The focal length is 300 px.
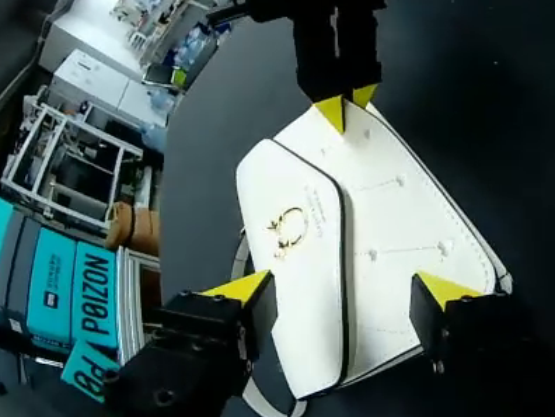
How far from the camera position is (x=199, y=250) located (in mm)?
387

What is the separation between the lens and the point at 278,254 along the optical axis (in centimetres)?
19.0

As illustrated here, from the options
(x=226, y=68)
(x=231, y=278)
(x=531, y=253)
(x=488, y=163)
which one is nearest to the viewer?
(x=531, y=253)

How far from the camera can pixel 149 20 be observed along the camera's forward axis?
13.526 feet

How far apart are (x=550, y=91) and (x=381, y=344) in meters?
0.175

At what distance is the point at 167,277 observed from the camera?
45.9 centimetres

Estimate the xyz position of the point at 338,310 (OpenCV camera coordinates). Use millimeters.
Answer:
(29, 52, 142)

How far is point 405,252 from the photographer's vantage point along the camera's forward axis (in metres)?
0.126

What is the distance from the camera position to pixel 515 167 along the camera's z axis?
0.125m

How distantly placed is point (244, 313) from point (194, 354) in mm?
24

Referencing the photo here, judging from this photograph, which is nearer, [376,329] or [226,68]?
[376,329]

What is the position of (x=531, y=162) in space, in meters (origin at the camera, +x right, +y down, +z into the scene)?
(0.138, -0.022, 0.118)

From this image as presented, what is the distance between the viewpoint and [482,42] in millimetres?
151

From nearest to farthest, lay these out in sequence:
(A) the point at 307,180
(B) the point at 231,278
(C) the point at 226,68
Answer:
(A) the point at 307,180 < (B) the point at 231,278 < (C) the point at 226,68

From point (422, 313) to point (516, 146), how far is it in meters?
0.118

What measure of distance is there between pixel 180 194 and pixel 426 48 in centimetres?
43.7

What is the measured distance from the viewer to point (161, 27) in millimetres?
3981

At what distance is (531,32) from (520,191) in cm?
12.1

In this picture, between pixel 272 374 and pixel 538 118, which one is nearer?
pixel 538 118

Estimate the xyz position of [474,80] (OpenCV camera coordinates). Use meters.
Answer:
(0.131, -0.085, 0.154)

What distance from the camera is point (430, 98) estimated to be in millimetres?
179

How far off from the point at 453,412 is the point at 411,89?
0.225 metres

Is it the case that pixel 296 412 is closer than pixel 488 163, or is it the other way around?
pixel 488 163
